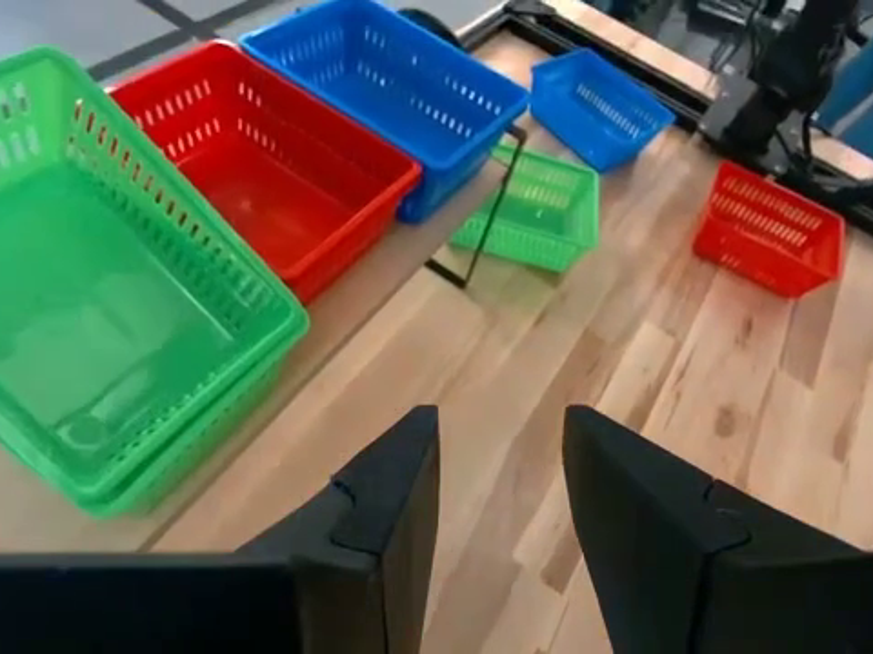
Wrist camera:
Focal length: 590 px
### Is a right pan the correct fix for the red basket @ (297, 173) being off-centre?
1: yes
2: no
2

### Suppose the red basket @ (297, 173) and a cup placed at the exact middle of the image trade positions. Which way does the cup travel, left or right?
1: left
2: right
1

